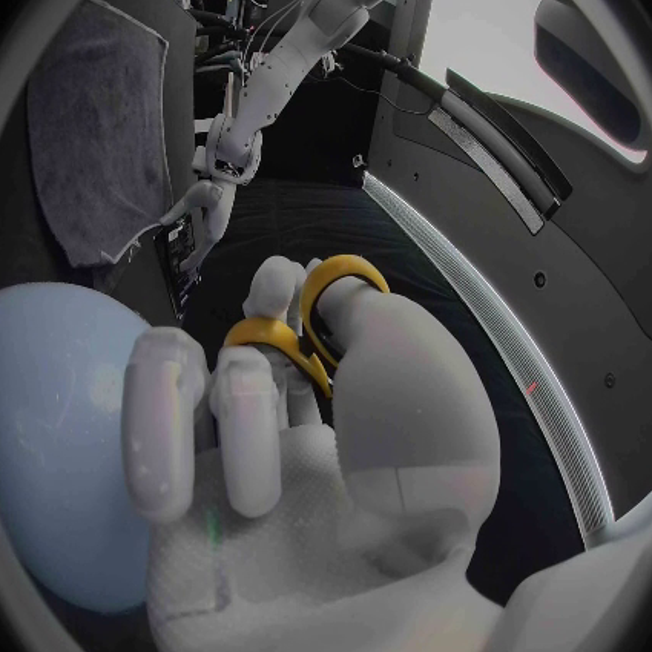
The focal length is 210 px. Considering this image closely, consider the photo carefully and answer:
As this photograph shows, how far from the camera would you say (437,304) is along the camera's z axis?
1372mm

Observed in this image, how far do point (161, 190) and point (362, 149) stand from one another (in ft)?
9.496

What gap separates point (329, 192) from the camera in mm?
2333

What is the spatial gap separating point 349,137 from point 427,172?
129.2 cm

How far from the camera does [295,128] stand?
2.110 meters

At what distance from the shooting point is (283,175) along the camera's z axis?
2.383 meters

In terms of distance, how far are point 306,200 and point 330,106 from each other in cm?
120.8

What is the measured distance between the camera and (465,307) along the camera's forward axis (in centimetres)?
143.9

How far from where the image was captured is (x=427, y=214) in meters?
1.714

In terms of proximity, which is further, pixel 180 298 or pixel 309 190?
pixel 309 190

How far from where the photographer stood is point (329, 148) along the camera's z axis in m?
2.341

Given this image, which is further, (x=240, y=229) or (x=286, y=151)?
(x=286, y=151)

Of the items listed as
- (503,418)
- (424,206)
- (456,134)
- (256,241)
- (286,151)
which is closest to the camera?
(456,134)

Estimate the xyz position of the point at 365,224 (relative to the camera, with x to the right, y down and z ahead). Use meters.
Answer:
(0.393, -0.797, 1.924)

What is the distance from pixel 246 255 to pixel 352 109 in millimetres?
2289

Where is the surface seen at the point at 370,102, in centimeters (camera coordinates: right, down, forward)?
(59.8, -239.6, 211.1)

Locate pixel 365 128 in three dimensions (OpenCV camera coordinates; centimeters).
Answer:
(54.6, -215.7, 230.2)

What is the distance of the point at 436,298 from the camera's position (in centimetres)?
142.4

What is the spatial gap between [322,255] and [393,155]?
5.235 ft

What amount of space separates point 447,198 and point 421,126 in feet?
2.287

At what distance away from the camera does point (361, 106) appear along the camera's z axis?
213.1 centimetres

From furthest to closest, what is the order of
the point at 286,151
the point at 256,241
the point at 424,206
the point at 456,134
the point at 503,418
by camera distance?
the point at 286,151 > the point at 424,206 > the point at 256,241 > the point at 503,418 > the point at 456,134

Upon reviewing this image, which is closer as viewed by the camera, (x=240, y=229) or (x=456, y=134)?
(x=456, y=134)
